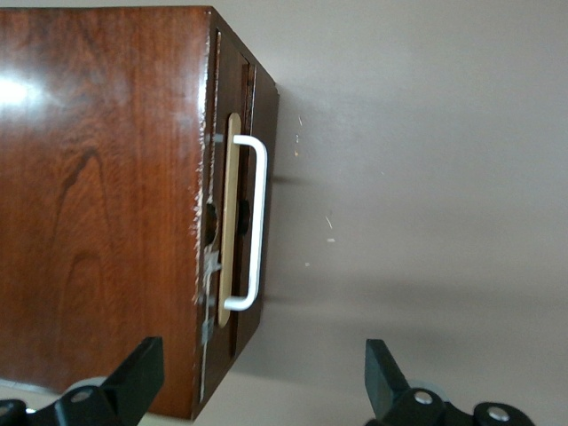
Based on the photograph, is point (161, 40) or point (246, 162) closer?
point (161, 40)

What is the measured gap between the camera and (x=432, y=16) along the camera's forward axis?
16.35 inches

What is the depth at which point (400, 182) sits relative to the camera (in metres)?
0.443

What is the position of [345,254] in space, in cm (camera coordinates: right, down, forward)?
(8.0, 5.1, 46.5)

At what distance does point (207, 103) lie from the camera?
266mm

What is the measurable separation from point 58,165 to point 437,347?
0.483m

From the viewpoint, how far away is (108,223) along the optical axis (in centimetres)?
29.1

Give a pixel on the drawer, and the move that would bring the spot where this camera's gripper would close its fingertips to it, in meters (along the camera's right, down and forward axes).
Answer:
[238, 221], offset (-0.038, -0.058, 0.181)

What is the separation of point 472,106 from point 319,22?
0.220 meters

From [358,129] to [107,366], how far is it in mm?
381

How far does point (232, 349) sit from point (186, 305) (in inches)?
4.50

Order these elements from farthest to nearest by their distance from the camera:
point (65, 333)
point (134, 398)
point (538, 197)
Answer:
point (538, 197), point (65, 333), point (134, 398)

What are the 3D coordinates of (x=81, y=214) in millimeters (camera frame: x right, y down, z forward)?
(-178, -2, 296)

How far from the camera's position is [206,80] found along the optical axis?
0.263m

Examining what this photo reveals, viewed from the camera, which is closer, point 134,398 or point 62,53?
point 134,398

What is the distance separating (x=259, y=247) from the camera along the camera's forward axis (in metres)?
0.327

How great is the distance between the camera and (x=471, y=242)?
0.435 m

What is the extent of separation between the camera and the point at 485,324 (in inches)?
17.41
